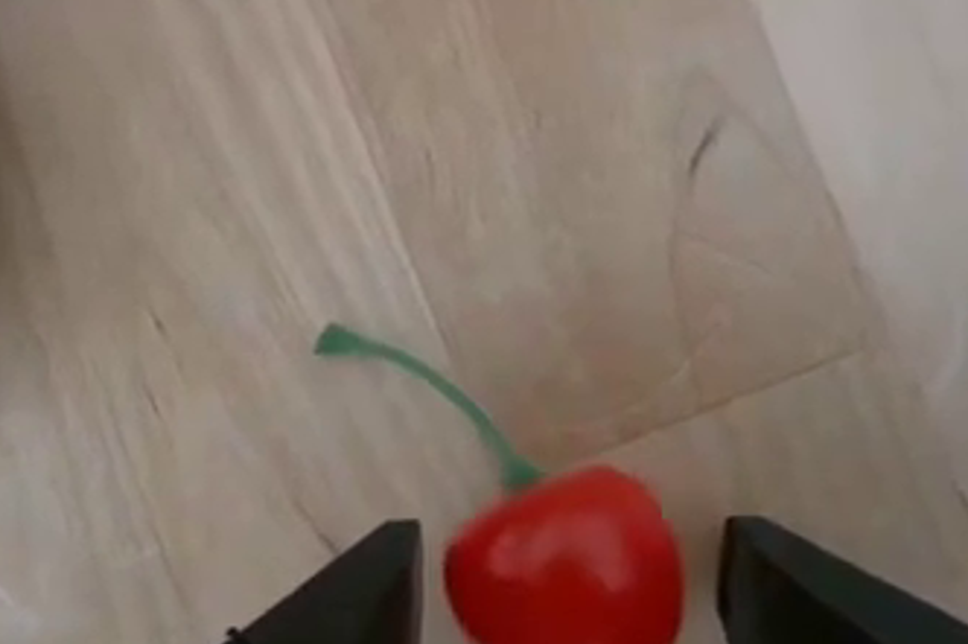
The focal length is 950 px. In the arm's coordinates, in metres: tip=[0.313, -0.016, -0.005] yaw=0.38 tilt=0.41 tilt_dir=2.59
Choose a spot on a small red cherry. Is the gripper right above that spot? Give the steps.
Small red cherry: at (564, 584)
Where the gripper would land: (571, 558)
Offset right in the picture ≈ 0.001 m
Offset up in the picture ≈ -0.001 m
Picture right, in the arm's axes = (cos(yaw), sin(yaw)) = (cos(0.38), sin(0.38)) = (0.929, 0.371)
Picture up, in the arm's axes = (-sin(yaw), cos(yaw)) = (-0.371, 0.929)
Move = offset right · picture right + offset up · picture up = 0.001 · (0.929, 0.371) + (-0.001) · (-0.371, 0.929) = (0.001, -0.001) m
Target = tip + move = (0.313, -0.016) + (0.001, -0.001) = (0.314, -0.017) m
Length of the move = √(0.001² + (-0.001)²) = 0.001 m
Lined up (within 0.02 m)? 0.001 < 0.02, so yes
